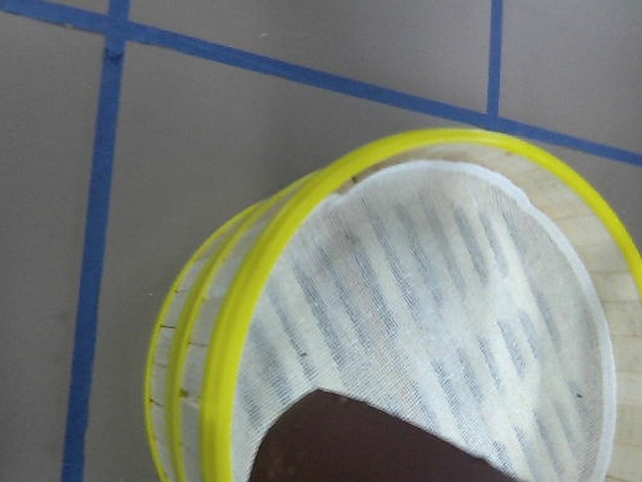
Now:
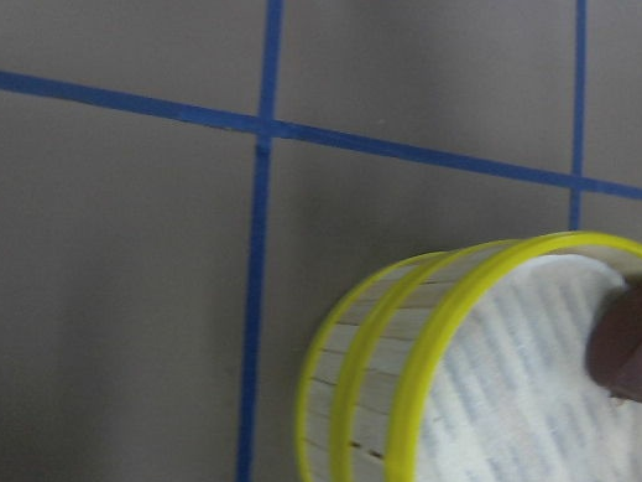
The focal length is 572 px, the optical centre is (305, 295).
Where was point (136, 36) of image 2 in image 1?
out of view
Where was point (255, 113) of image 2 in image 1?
[104, 11]
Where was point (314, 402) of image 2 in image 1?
[161, 351]
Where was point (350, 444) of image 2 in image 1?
[180, 393]
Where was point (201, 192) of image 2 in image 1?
[27, 97]
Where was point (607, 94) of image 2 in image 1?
[528, 29]
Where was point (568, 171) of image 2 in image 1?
[483, 110]
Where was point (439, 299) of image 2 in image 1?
[284, 202]
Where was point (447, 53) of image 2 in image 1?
out of view
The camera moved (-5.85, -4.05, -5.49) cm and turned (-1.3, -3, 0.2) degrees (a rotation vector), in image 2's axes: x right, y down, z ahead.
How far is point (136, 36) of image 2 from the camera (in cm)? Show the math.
Match in image 1: out of view, so can't triangulate
Depth by eye: about 32.0 cm
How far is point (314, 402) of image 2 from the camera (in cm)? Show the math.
Match in image 1: (161, 351)
Lens distortion: small
Corrected for the turn = (161, 351) rotated by (1.3, 3, -0.2) degrees = (193, 338)
Parallax in x = 193 - 314 = -121 px
Pixels from centre = 193 - 305 = -112 px
Depth = (focal length * move right - pixels from centre * move ahead) / parallax = (572 * (-5.85) - (-112) * (-5.49)) / (-121) = (-3346.2 - 614.88) / (-121) = -3961.08 / (-121) = 32.7 cm
